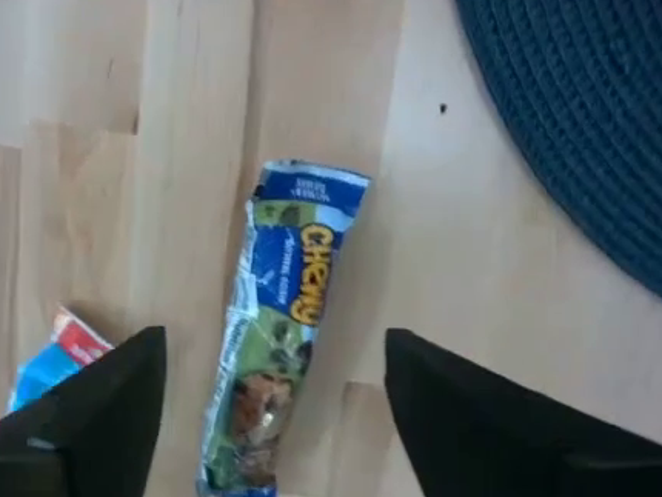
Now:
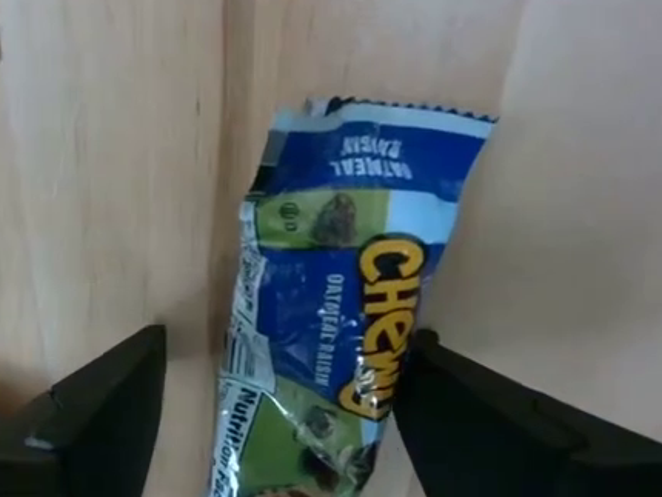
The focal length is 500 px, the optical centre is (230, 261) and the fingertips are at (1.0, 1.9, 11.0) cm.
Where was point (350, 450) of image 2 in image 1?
[296, 346]
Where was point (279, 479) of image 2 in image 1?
[256, 367]
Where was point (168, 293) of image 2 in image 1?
[205, 261]
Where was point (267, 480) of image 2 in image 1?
[249, 369]
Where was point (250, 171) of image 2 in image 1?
[252, 189]
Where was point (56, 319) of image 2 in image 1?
[138, 277]
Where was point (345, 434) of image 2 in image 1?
[293, 336]
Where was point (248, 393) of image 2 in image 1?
[242, 319]
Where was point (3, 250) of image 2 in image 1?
[116, 233]
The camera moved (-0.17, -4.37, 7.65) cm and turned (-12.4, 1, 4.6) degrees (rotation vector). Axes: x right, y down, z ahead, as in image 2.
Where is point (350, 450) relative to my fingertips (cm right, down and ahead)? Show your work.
In image 1: (296, 346)
Lens distortion: small
With the camera's turn undone = (296, 346) rotated by (12.4, -1, -4.6) degrees = (289, 232)
Shift in y = 232 - 450 = -218 px
Pixels from centre = 232 - 261 = -29 px
Depth = (focal length * move down - pixels from centre * move ahead) / shift = (500 * (-4.37) - (-29) * 7.65) / (-218) = (-2185 - (-221.85)) / (-218) = -1963.15 / (-218) = 9.0 cm
Right of the camera = (x - centre x) * depth / focal length = (350 - 230) * 9.0 / 500 = 2.2 cm
Down from the camera = (y - centre y) * depth / focal length = (450 - 261) * 9.0 / 500 = 3.4 cm
Offset = (right, down, depth) - fingertips = (2.2, 3.4, 9.0) - (1.0, 1.9, 11.0) = (1.2, 1.5, -2.0) cm
Between the fingers? yes
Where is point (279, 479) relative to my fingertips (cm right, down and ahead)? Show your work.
In image 1: (256, 367)
Lens distortion: small
With the camera's turn undone = (256, 367) rotated by (12.4, -1, -4.6) degrees = (251, 255)
Shift in y = 255 - 479 = -224 px
Pixels from centre = 255 - 261 = -6 px
Depth = (focal length * move down - pixels from centre * move ahead) / shift = (500 * (-4.37) - (-6) * 7.65) / (-224) = (-2185 - (-45.9)) / (-224) = -2139.1 / (-224) = 9.5 cm
Right of the camera = (x - centre x) * depth / focal length = (279 - 230) * 9.5 / 500 = 0.9 cm
Down from the camera = (y - centre y) * depth / focal length = (479 - 261) * 9.5 / 500 = 4.1 cm
Offset = (right, down, depth) - fingertips = (0.9, 4.1, 9.5) - (1.0, 1.9, 11.0) = (-0.1, 2.2, -1.5) cm
Between the fingers? maybe
